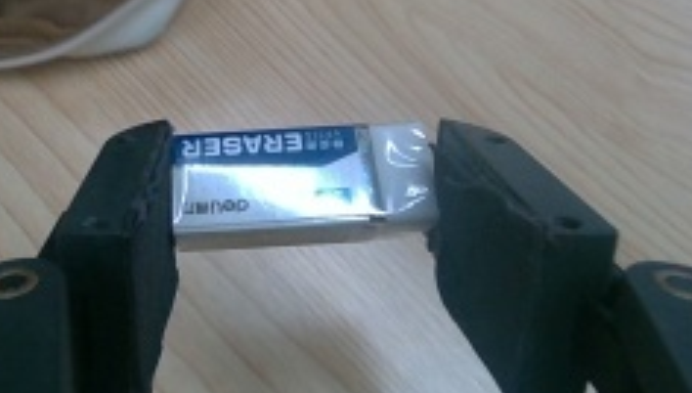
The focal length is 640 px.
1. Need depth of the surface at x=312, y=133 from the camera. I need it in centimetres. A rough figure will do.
9
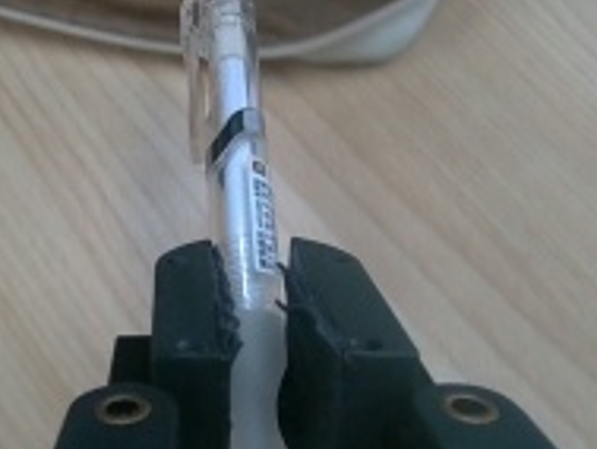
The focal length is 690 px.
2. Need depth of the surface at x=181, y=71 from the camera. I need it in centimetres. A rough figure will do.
21
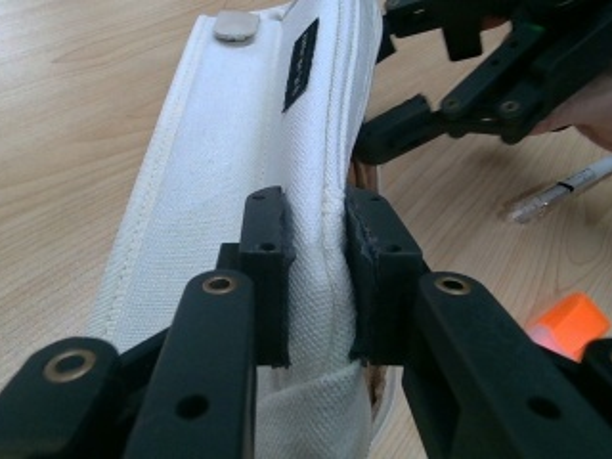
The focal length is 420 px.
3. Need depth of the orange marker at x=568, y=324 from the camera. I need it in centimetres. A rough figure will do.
21
